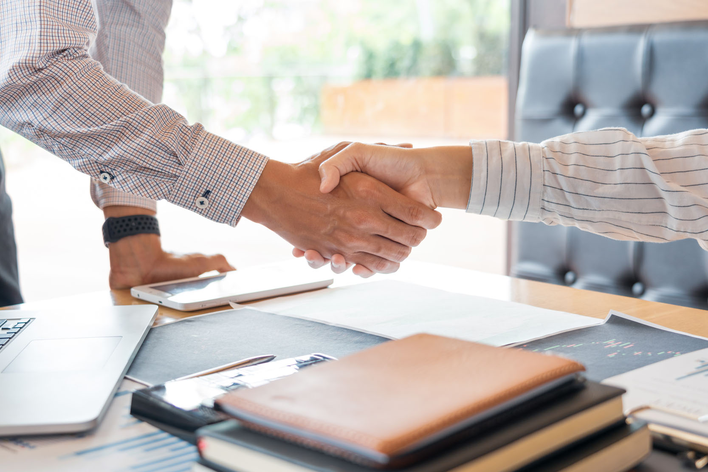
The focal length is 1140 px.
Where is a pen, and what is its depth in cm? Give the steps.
Location: (232, 365)
Edges: (176, 380), (275, 356)
Span in pixels = sqrt((275 - 176)**2 + (380 - 356)**2) = 102 px
True span ~ 7.2 cm
Depth = focal length * true span / span in pixels = 1140 * 7.2 / 102 = 80.5 cm
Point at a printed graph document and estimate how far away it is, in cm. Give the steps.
Location: (424, 312)
Edges: (249, 306), (597, 322)
Span in pixels = sqrt((597 - 249)**2 + (322 - 306)**2) = 348 px
True span ~ 29.4 cm
Depth = focal length * true span / span in pixels = 1140 * 29.4 / 348 = 96.3 cm
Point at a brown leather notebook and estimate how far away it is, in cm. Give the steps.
Location: (403, 398)
Edges: (225, 411), (584, 368)
Span in pixels = sqrt((584 - 225)**2 + (411 - 368)**2) = 362 px
True span ~ 19.3 cm
Depth = focal length * true span / span in pixels = 1140 * 19.3 / 362 = 60.8 cm
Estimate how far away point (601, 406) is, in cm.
62.6
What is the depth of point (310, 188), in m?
1.09
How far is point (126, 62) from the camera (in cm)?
125.4
